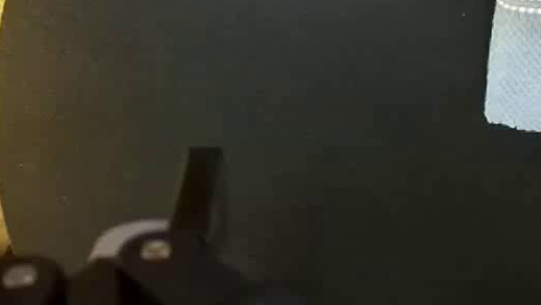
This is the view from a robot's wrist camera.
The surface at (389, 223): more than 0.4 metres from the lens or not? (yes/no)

Yes.

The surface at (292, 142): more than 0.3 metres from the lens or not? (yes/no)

Yes.

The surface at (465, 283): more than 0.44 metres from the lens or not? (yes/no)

Yes.

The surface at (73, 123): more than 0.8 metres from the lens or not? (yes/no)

No.

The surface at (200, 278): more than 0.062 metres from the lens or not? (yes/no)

Yes.

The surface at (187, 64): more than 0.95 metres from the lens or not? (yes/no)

No.

